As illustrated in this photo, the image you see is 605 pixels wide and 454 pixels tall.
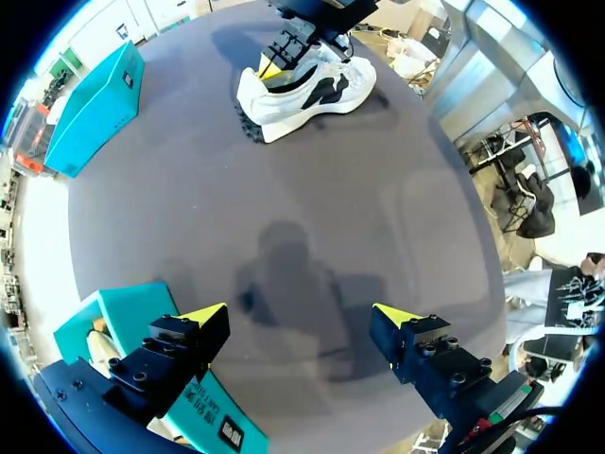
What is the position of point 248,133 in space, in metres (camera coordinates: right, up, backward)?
(-0.089, 0.163, -0.299)

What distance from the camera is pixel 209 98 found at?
311mm

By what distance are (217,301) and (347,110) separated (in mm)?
383

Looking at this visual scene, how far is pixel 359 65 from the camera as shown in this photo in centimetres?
24.6

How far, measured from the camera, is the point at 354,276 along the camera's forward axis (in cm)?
27.9

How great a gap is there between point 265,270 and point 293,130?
22.8 centimetres

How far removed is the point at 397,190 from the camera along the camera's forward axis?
0.303 m

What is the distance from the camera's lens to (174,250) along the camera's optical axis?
0.268 metres

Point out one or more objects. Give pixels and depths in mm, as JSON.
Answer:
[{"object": "sneaker", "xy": [307, 90], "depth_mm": 236}]

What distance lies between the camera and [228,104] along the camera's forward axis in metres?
0.310

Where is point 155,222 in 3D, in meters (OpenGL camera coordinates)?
(-0.245, 0.014, -0.272)

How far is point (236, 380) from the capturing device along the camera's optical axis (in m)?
0.244

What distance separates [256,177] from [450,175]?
0.378 meters

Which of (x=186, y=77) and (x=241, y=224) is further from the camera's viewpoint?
(x=186, y=77)

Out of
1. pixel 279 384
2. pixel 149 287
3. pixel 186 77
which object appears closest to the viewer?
pixel 149 287

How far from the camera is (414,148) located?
1.045 feet

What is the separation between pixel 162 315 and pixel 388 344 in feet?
0.913

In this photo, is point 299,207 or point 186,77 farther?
point 186,77
